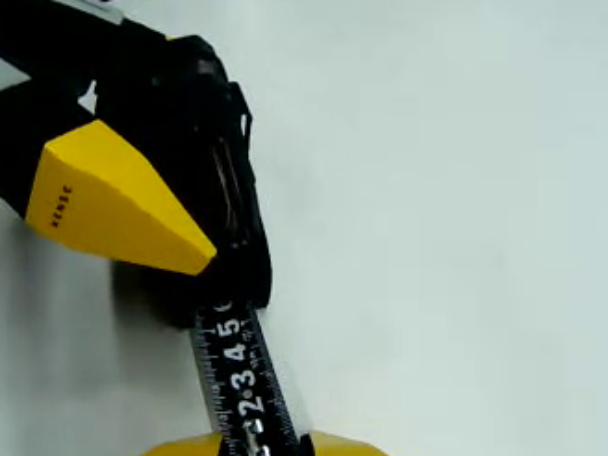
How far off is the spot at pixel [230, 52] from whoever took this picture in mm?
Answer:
About 266mm
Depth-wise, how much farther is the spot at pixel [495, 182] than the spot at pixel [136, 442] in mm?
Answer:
About 72mm
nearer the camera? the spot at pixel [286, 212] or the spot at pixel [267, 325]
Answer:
The spot at pixel [267, 325]
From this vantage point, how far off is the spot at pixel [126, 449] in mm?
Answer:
About 117mm
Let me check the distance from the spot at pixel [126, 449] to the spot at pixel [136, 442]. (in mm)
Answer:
About 5mm
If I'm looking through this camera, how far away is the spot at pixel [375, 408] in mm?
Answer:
About 128mm
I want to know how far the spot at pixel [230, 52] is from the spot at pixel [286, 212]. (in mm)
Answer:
About 156mm
